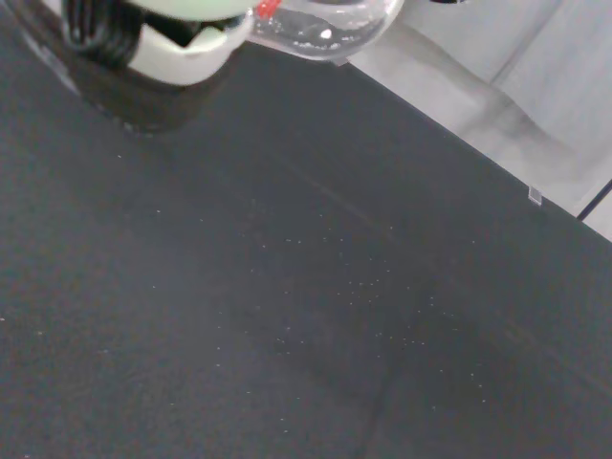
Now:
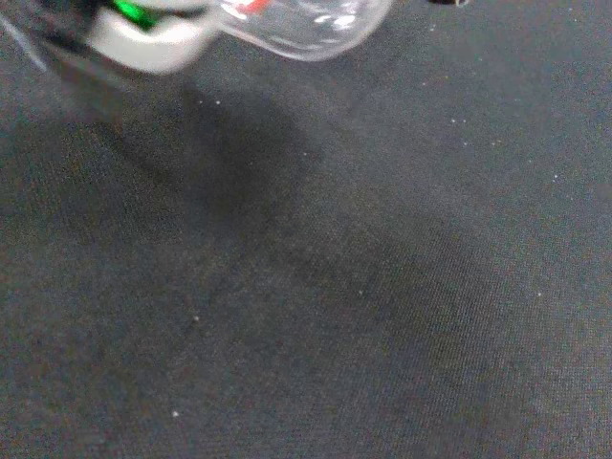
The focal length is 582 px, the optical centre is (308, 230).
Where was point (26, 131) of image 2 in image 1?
out of view
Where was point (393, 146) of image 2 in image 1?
out of view
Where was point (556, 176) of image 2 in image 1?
out of view
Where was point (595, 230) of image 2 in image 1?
out of view
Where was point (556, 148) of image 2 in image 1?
out of view
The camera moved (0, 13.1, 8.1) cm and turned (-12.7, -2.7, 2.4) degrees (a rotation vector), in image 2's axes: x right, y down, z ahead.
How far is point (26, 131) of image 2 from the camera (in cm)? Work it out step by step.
Match in image 1: out of view, so can't triangulate
Depth by eye ≈ 11.8 cm
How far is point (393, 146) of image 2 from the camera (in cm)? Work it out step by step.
Match in image 1: out of view, so can't triangulate
Depth by eye ≈ 16.8 cm
